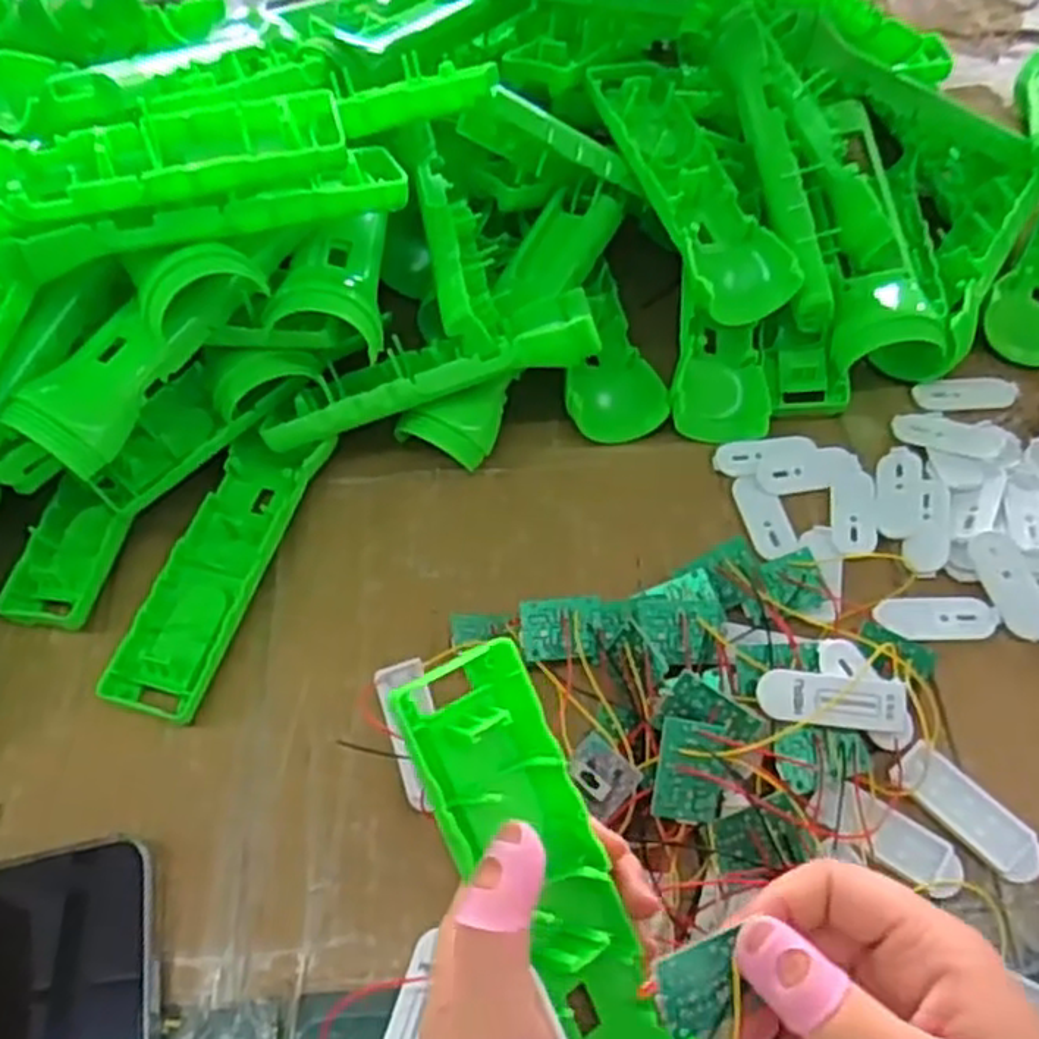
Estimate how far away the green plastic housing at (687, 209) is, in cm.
45.1
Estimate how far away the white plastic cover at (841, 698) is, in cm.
36.0
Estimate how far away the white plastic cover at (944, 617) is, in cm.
39.3
